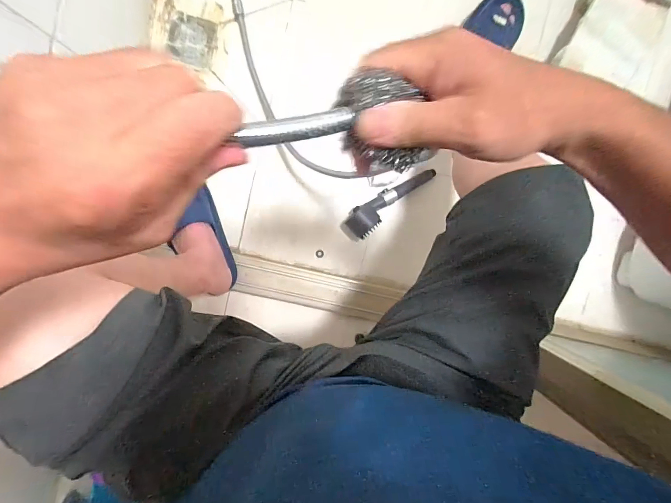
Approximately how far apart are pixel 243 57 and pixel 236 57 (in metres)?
0.015

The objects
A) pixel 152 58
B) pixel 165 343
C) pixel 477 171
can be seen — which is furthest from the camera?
pixel 477 171

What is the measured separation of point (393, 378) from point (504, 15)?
30.31 inches

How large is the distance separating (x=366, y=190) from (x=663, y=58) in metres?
0.889

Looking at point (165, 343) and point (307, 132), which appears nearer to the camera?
point (307, 132)

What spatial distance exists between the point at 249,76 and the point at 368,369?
0.699 metres

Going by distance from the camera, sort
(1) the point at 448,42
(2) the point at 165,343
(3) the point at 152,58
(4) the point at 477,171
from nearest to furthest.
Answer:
(3) the point at 152,58
(1) the point at 448,42
(2) the point at 165,343
(4) the point at 477,171

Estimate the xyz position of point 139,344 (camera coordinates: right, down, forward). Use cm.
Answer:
(-19.7, 9.4, 34.4)

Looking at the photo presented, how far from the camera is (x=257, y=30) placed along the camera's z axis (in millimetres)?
767

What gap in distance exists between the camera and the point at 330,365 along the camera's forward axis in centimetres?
44.4

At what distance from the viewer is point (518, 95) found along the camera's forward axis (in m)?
0.186

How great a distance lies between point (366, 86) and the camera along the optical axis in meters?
0.210

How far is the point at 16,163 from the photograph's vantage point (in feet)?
0.420

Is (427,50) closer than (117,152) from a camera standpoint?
No

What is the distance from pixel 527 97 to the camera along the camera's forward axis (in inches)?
7.34

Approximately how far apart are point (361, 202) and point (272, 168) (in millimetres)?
223

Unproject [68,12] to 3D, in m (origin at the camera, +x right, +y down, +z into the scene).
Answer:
(-0.401, -0.358, 0.513)

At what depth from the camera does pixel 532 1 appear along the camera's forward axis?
2.696ft

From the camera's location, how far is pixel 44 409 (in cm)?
29.6

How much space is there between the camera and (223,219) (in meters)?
0.783

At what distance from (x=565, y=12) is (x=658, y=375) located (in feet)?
2.628

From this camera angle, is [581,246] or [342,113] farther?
[581,246]

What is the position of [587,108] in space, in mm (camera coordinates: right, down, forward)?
(141, -80, 192)
